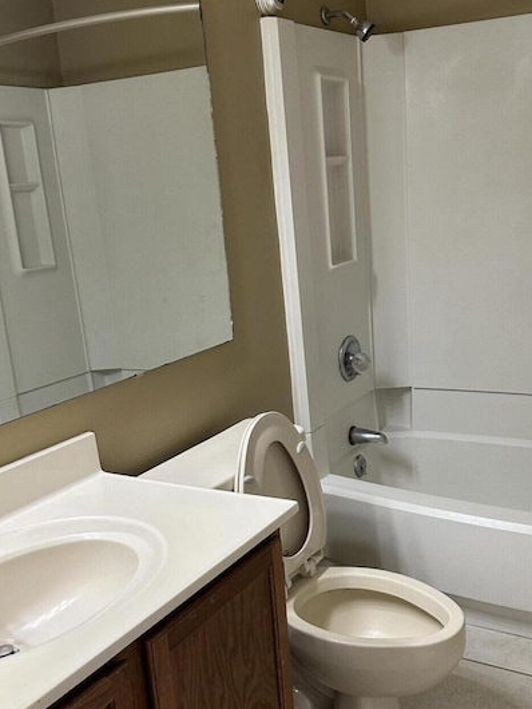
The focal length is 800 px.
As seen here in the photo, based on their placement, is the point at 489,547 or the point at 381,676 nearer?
the point at 381,676

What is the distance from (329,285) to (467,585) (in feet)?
3.58

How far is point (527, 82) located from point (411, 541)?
5.34 ft

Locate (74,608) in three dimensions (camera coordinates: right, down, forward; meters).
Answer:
(-0.36, 0.48, 1.52)

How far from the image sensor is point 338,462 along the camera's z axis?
287 cm

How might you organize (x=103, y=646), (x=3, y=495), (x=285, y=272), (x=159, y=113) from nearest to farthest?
(x=103, y=646) < (x=3, y=495) < (x=159, y=113) < (x=285, y=272)

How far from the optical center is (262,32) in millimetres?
2404

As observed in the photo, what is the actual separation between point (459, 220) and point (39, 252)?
1.74 m

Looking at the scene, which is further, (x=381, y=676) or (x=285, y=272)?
(x=285, y=272)

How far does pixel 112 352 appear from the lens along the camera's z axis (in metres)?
1.95

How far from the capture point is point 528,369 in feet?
9.75

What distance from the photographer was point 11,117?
1689 mm

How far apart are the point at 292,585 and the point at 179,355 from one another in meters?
0.67

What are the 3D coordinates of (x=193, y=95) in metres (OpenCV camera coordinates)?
(-0.19, -0.68, 2.15)

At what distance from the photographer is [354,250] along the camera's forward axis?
9.76 feet

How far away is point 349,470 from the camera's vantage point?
291 centimetres

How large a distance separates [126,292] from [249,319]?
521 millimetres

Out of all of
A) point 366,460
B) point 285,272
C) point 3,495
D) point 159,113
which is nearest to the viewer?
point 3,495

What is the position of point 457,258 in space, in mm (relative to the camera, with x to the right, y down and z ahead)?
(729, -362, 3021)

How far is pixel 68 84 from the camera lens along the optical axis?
1823 millimetres

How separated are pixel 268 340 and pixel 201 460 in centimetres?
59

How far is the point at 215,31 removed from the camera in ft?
7.31

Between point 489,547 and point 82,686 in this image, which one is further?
point 489,547
